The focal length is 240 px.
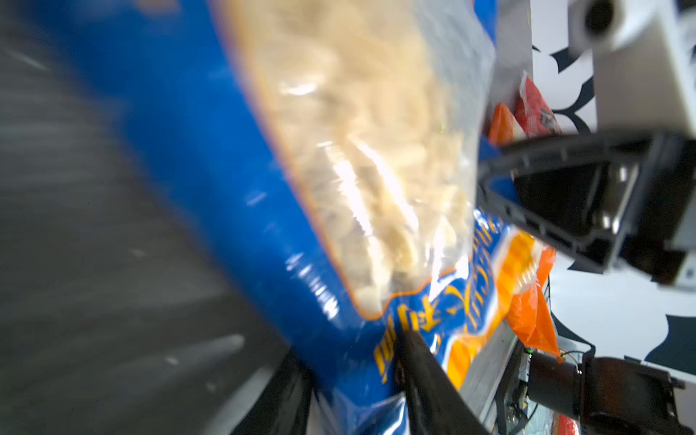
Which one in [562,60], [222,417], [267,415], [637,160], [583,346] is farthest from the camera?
[583,346]

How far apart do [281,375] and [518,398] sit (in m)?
0.394

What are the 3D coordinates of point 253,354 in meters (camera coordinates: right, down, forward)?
(-0.040, 0.053, 0.094)

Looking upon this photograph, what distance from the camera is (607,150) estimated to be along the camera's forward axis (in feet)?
0.368

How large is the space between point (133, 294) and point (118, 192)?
0.091ft

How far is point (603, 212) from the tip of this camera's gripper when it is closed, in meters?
0.133

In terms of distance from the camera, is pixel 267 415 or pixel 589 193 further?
pixel 589 193

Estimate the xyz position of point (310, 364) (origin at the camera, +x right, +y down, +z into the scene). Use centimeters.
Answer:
(-1.4, 4.3, 7.1)

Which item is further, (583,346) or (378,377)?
(583,346)

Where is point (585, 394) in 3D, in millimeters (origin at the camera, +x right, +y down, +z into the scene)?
(287, 220, 305)

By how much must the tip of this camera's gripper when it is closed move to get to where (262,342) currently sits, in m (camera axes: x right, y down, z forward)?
(-0.037, -0.001, 0.003)

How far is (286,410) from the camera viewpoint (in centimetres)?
6.1

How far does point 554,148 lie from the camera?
4.64 inches

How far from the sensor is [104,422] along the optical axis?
0.066 metres

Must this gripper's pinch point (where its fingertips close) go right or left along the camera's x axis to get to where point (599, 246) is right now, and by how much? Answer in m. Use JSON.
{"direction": "right", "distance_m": 0.122}

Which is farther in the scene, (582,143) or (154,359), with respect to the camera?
(582,143)

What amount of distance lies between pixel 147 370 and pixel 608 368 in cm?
45.6

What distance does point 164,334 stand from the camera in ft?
0.246

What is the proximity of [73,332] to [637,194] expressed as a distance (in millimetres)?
210

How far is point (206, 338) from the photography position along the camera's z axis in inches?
3.27

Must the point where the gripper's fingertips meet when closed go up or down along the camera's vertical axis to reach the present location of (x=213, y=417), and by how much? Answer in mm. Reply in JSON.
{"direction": "down", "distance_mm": 17}

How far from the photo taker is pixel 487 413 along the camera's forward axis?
0.923 feet

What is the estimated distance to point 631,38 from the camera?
0.115 m

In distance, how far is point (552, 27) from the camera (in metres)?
0.509

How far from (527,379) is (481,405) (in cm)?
12.3

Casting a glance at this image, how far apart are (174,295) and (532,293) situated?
1.095 feet

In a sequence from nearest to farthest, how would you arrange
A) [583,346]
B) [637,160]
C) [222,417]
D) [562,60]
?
[222,417] → [637,160] → [562,60] → [583,346]
